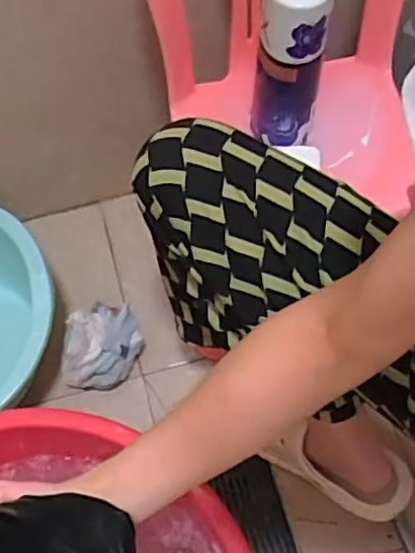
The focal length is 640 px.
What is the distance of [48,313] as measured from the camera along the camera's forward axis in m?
0.795

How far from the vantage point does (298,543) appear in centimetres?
82.3

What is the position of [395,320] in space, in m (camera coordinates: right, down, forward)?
(0.114, 0.027, 0.393)

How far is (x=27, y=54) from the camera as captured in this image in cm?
79.8

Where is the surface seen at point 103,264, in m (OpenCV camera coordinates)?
(-0.174, -0.019, 1.064)

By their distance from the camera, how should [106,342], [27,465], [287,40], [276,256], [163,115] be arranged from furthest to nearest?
1. [163,115]
2. [106,342]
3. [27,465]
4. [287,40]
5. [276,256]

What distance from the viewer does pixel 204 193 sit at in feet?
1.801

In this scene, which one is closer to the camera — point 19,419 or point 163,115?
point 19,419

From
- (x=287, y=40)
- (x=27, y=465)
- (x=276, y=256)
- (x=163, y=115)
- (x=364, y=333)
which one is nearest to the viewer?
(x=364, y=333)

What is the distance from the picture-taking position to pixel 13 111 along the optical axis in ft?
2.842

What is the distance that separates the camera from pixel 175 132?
0.570m

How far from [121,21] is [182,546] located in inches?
25.68

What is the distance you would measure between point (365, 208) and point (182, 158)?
0.166 metres

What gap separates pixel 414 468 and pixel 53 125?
668 mm

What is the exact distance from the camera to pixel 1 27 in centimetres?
76.2

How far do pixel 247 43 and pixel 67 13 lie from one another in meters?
0.227

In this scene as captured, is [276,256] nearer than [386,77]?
Yes

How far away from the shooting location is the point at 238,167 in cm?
55.4

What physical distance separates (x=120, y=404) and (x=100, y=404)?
0.097 feet

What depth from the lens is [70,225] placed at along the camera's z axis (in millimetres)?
1068

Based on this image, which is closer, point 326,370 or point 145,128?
point 326,370

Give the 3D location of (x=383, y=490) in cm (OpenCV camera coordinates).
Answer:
(21.5, 26.4, 78.3)

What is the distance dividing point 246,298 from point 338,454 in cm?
32.9
